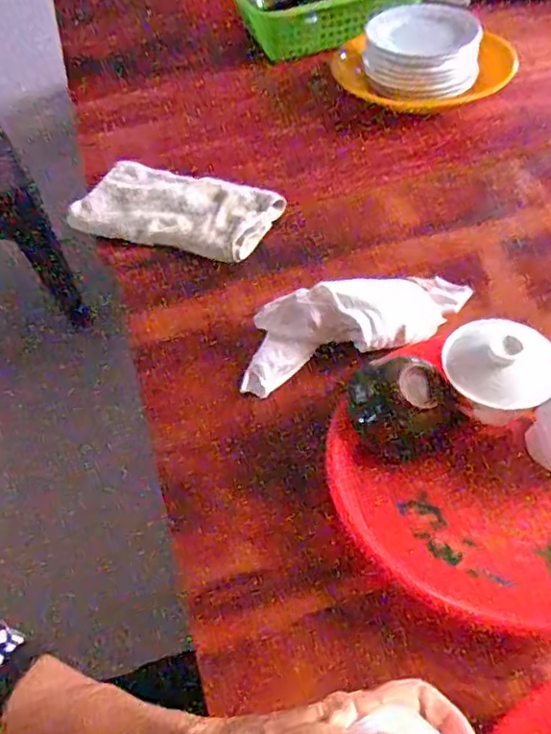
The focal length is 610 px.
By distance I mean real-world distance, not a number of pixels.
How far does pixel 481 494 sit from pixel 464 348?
0.115m

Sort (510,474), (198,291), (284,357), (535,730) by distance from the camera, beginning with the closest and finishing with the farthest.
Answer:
(535,730) < (510,474) < (284,357) < (198,291)

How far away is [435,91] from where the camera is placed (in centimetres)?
82.3

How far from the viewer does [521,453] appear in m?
0.464

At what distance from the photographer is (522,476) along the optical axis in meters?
0.466

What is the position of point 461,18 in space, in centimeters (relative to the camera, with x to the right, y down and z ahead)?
(24.9, -46.0, 84.3)

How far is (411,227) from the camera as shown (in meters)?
0.701

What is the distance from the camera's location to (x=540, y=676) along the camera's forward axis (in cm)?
36.6

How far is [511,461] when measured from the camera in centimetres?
46.7

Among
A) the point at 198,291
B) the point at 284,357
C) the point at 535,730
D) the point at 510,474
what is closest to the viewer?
the point at 535,730

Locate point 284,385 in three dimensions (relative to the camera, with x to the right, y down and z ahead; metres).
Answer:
(0.008, 0.020, 0.555)

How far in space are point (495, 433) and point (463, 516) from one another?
0.227 ft

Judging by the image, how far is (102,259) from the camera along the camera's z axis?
724mm

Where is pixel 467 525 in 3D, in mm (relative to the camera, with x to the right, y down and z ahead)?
(147, 124, 455)

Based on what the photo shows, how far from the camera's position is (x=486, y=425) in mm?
466

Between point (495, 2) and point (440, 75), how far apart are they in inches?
17.17

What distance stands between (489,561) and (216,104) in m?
0.836

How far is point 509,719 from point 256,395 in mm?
315

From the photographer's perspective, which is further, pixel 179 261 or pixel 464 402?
pixel 179 261

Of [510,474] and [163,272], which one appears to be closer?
[510,474]

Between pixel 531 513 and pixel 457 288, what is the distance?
23.7 cm

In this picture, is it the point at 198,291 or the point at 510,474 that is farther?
the point at 198,291

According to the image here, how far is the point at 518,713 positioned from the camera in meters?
0.357
